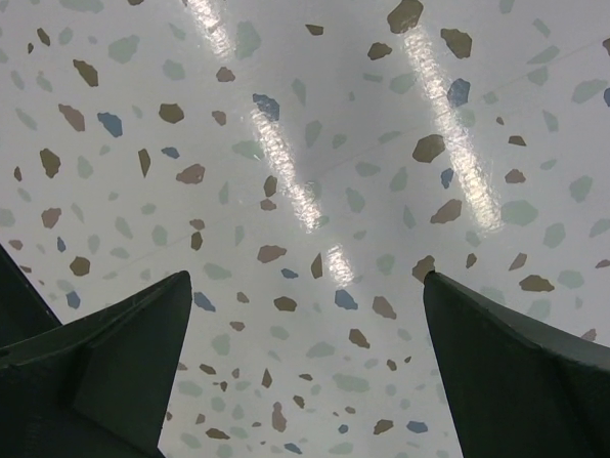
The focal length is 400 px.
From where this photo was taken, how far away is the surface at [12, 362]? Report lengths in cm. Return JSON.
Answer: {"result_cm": 6.6}
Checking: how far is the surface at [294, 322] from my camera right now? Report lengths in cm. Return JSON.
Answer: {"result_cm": 28.7}
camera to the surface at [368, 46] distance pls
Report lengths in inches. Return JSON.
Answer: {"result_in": 8.5}
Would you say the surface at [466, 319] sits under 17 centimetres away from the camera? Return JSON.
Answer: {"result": true}
